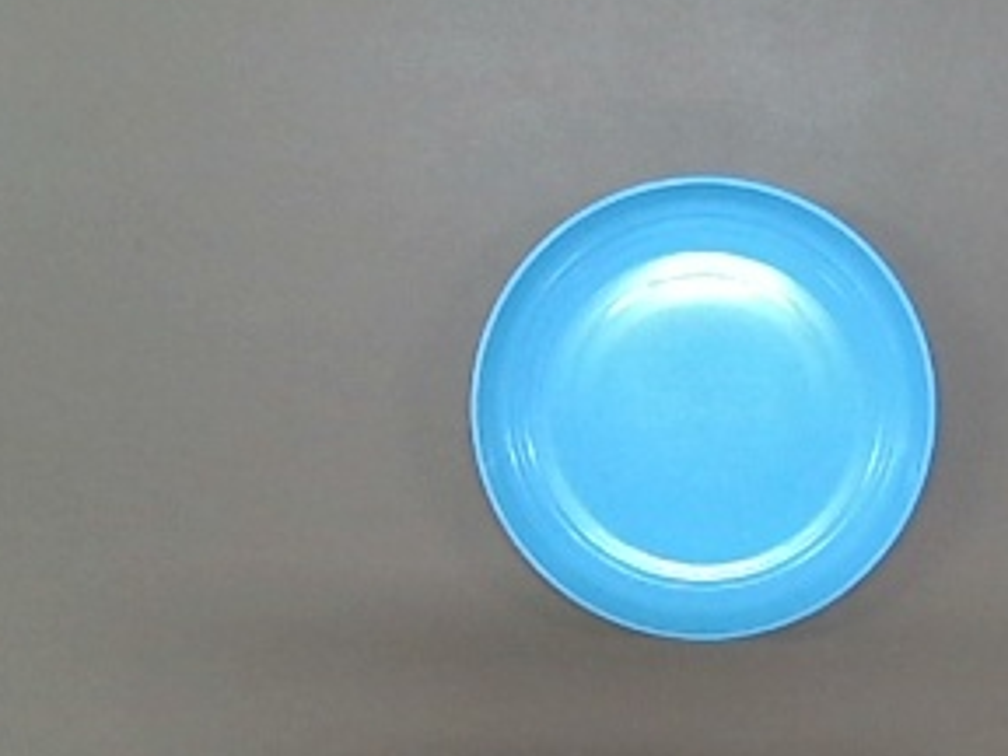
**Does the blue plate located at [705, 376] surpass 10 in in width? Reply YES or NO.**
NO

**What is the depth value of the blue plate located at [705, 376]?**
23.2 in

